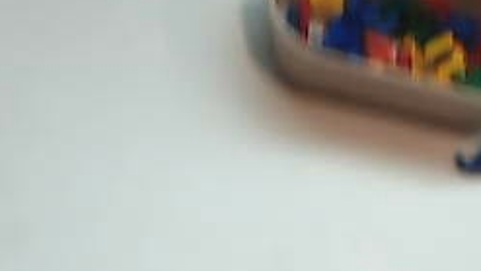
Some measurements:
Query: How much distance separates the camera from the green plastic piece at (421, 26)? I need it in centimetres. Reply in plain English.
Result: About 59.2 cm.
